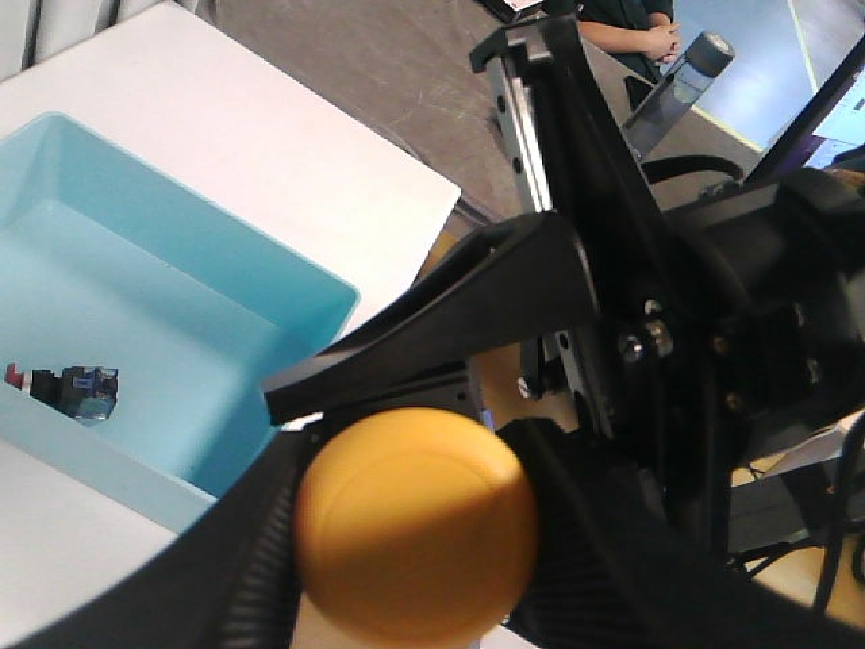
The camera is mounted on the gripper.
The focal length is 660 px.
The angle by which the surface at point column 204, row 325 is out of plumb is 89°.
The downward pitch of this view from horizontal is 46°.
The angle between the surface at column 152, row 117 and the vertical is 90°.
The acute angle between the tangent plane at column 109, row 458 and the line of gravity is 2°.
